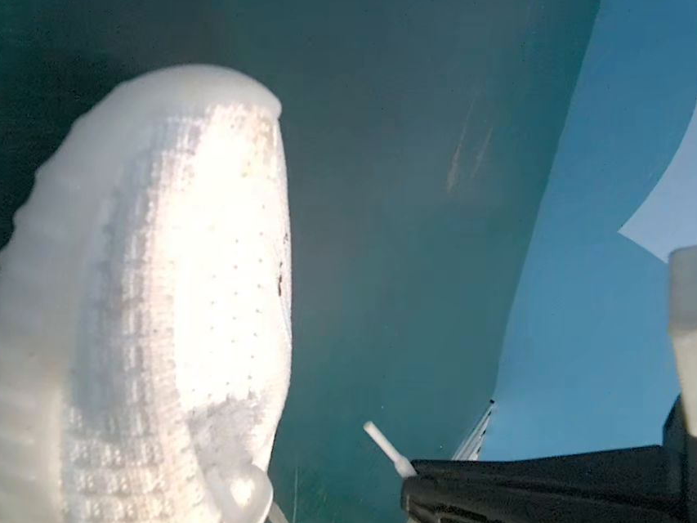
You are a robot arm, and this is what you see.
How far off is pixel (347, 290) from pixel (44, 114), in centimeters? Just about 17.4 cm.
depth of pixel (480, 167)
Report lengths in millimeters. Roughly 387 mm.
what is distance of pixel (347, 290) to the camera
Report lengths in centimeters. Maybe 26.1 cm.
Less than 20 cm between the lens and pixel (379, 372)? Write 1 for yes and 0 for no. 0
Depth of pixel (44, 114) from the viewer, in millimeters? 102 mm from the camera.
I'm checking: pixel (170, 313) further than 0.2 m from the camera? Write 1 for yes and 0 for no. 0
